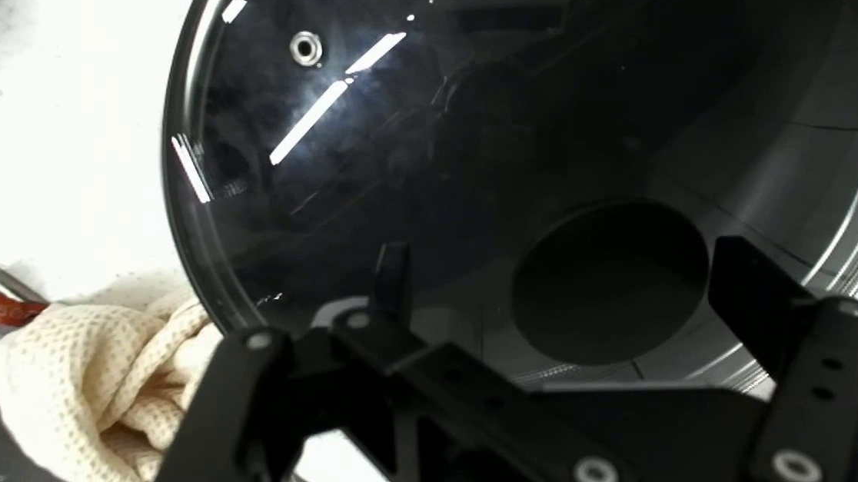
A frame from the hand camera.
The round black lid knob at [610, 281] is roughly 6 centimeters across.
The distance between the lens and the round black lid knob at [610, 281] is 16 centimeters.
